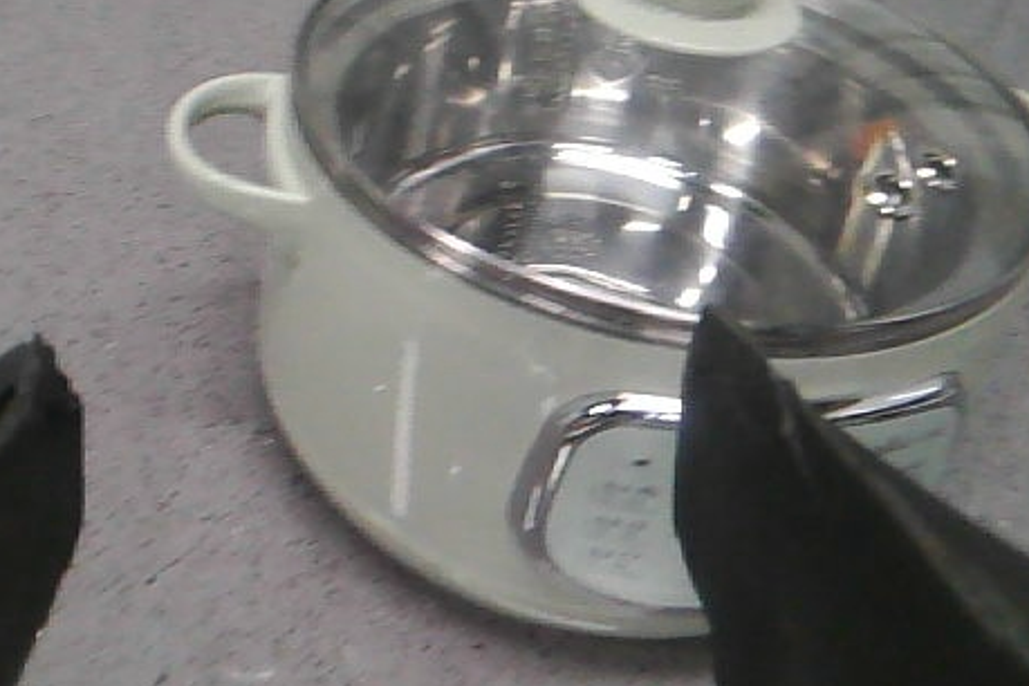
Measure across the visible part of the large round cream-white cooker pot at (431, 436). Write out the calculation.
Real size ≈ 26.1 cm
Opposite edges: (294, 455), (937, 34)
Apparent size = √((937 − 294)² + (455 − 34)²) = 769 px
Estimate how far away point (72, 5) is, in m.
0.651
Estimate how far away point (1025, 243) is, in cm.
29.9
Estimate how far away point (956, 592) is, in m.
0.073
